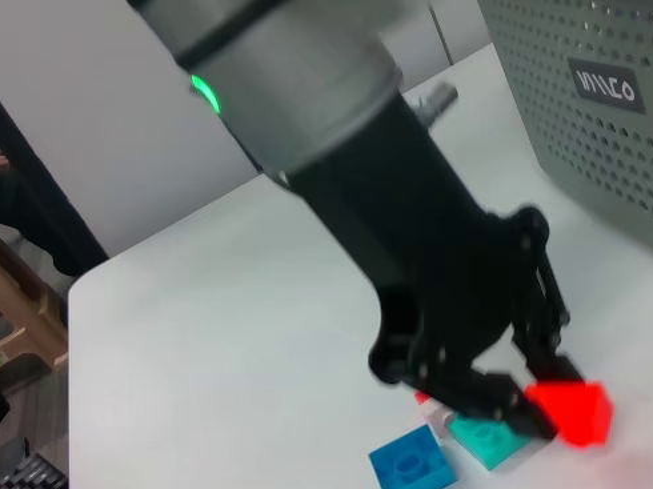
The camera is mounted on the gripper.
<question>What's the distance from my viewpoint to the black label at (612, 84)?
Options: 36 centimetres | 64 centimetres</question>
<answer>36 centimetres</answer>
<question>Which one is more distant from the lens: the blue block at (412, 468) or the red block at (573, 413)?
Options: the blue block | the red block</question>
<answer>the blue block</answer>
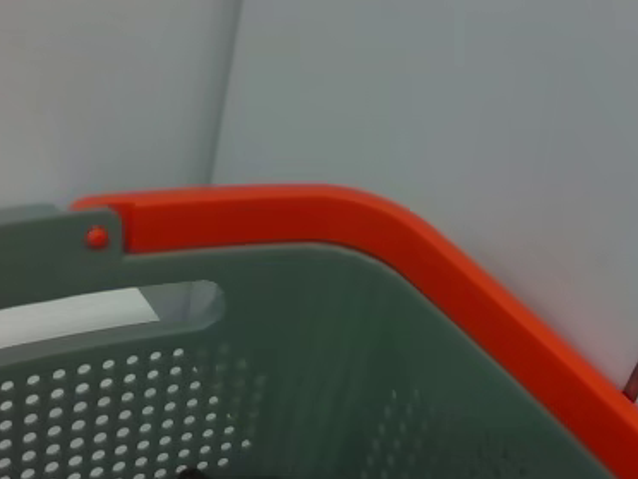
<question>What's the distance from my viewpoint to pixel (403, 66)?
Options: 50 centimetres | 79 centimetres</question>
<answer>50 centimetres</answer>
<question>Which one is more distant from the lens: pixel (297, 127) or the bin at (493, 318)?
Options: pixel (297, 127) | the bin at (493, 318)</question>
<answer>pixel (297, 127)</answer>
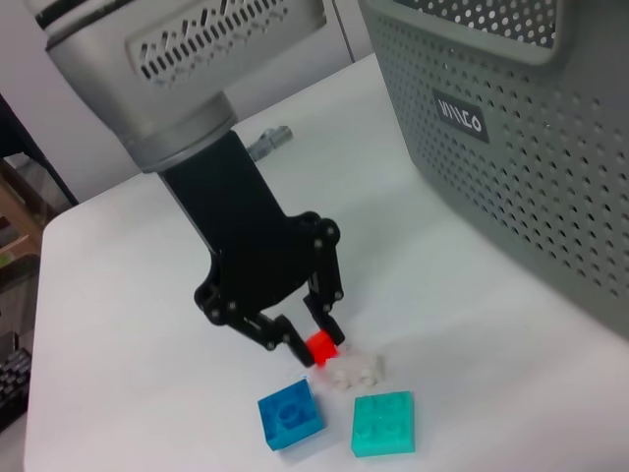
<question>What's the distance from my viewpoint to the white block at (356, 370)?
Options: 74 centimetres | 108 centimetres | 35 centimetres | 51 centimetres</question>
<answer>35 centimetres</answer>
<question>Which one is more distant from the lens: pixel (159, 196) or the small red block at (321, 348)?
Options: pixel (159, 196) | the small red block at (321, 348)</question>
<answer>pixel (159, 196)</answer>
